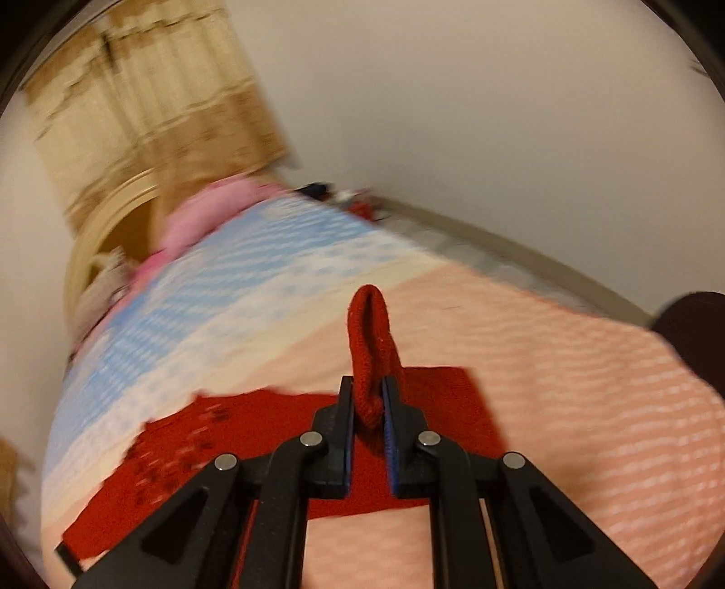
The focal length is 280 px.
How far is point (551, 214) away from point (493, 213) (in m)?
0.324

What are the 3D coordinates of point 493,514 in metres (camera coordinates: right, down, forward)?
(0.037, 0.058, 0.057)

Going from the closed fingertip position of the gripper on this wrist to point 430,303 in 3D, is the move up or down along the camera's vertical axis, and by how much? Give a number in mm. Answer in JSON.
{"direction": "up", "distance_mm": 50}

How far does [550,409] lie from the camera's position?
22.4 cm

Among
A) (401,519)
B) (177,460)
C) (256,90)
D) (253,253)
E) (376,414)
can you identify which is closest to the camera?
(376,414)

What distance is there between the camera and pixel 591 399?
8.29 inches

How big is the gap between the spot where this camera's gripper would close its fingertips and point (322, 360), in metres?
0.244

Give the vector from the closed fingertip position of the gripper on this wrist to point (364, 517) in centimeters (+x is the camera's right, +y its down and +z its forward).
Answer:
(0.0, 15.2, 7.7)

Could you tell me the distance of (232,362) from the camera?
1.381ft

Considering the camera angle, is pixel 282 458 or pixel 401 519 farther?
pixel 401 519

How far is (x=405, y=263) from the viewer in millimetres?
495

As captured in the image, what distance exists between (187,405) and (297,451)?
1.454 ft

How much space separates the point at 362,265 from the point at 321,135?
1566 mm

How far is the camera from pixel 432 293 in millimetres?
416

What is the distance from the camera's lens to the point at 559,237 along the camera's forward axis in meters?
0.942

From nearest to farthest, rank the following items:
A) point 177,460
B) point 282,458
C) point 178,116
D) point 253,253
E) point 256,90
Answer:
point 282,458
point 177,460
point 253,253
point 178,116
point 256,90

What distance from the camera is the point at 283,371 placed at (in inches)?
14.59

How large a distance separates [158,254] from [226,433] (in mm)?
1498

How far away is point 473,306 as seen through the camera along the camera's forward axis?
371mm

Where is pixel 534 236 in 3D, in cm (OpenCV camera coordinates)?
(77.6, -34.8, 105.9)

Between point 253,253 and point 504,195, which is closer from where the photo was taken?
point 253,253

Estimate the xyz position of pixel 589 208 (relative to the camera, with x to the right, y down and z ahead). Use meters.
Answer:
(0.844, -0.389, 0.729)

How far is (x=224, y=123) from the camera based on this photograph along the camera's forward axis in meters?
1.226

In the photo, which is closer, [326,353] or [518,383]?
[518,383]

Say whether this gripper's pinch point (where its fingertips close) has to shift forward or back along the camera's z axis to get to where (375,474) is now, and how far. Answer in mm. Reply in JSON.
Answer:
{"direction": "forward", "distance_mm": 105}

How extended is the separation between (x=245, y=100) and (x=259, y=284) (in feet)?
4.856

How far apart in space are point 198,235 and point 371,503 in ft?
4.153
